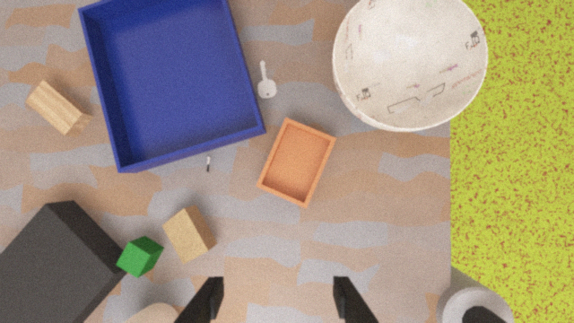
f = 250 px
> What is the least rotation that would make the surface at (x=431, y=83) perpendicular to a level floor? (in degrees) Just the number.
35
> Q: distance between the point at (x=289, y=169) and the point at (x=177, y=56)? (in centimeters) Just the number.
24
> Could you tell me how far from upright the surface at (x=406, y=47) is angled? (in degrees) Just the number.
38
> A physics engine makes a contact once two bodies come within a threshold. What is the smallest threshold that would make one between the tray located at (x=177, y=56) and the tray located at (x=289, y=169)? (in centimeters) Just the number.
2
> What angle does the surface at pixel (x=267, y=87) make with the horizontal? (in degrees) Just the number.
0
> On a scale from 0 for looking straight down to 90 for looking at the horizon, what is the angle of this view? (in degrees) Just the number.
5
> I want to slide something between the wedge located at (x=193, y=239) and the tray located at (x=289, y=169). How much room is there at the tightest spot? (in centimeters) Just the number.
10
